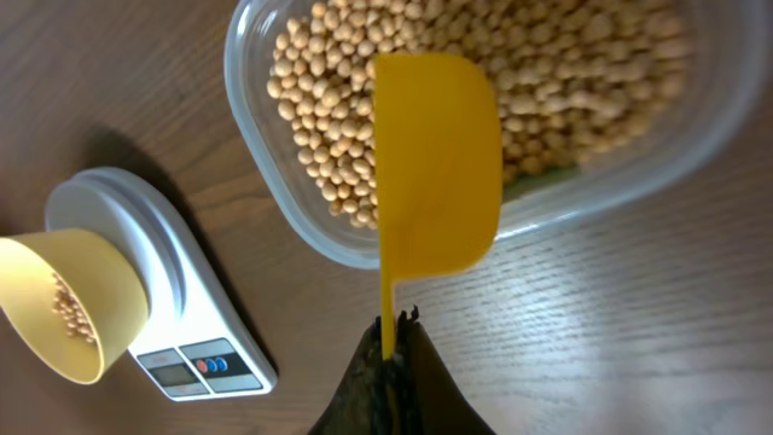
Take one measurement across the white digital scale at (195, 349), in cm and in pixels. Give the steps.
Actual size: about 22.0 cm
Edge pixels: (80, 172), (230, 397)
Apparent size = sqrt((230 - 80)^2 + (397 - 172)^2) = 270 px
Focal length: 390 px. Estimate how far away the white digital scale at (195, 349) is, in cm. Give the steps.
Distance from the camera = focal length * actual size / apparent size = 390 * 22.0 / 270 = 31.8 cm
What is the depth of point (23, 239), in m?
0.259
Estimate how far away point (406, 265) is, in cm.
8.9
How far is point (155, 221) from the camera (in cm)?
28.2
